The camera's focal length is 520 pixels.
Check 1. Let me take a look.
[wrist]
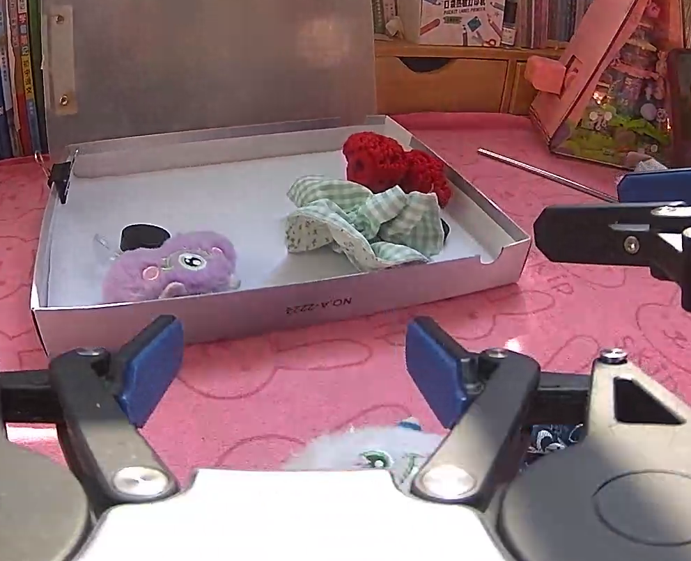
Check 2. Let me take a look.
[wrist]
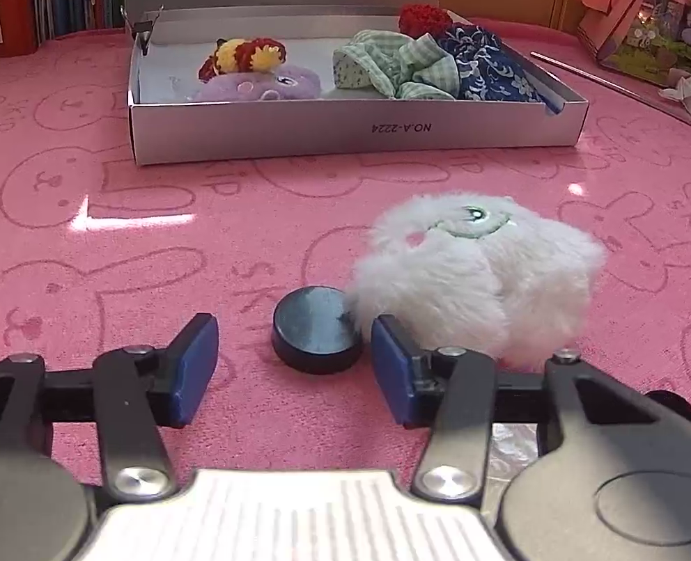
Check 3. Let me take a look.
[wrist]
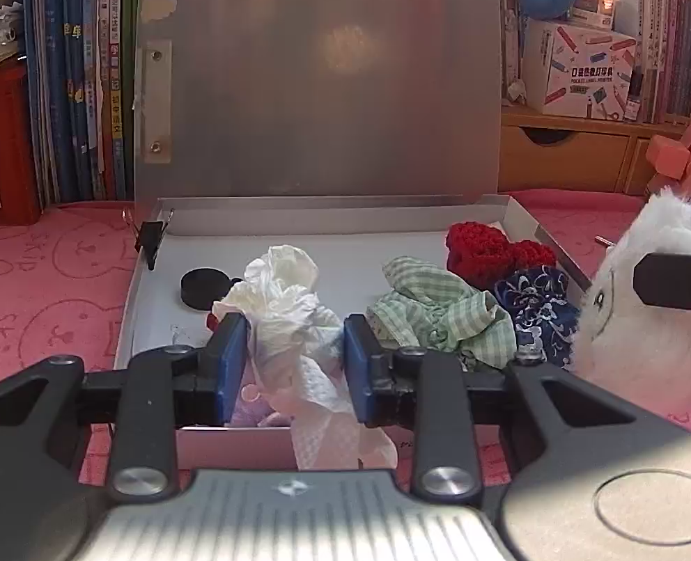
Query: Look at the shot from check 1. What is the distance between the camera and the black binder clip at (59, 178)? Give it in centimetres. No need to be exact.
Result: 33
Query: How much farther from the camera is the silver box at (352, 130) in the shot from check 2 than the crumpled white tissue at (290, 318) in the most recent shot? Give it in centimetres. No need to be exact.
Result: 13
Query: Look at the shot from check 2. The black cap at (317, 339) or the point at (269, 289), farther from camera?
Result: point at (269, 289)
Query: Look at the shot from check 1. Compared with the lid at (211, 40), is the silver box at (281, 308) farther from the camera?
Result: Nope
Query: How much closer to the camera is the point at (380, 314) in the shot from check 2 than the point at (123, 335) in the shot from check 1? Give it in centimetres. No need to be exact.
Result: 8
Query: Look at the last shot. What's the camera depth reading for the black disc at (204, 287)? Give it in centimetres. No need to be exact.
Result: 33
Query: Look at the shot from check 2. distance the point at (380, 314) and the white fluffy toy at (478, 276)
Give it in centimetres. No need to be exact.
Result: 3
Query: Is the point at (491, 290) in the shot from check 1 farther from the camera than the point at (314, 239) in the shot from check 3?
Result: Nope
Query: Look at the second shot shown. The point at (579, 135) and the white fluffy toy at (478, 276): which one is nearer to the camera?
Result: white fluffy toy at (478, 276)
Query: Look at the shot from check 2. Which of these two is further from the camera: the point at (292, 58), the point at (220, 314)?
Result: point at (292, 58)
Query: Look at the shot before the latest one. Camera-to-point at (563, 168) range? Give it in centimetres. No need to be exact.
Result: 32
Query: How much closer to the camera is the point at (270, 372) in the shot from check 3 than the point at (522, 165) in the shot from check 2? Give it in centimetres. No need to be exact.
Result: 16
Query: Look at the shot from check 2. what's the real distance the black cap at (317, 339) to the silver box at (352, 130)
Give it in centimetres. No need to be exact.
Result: 15
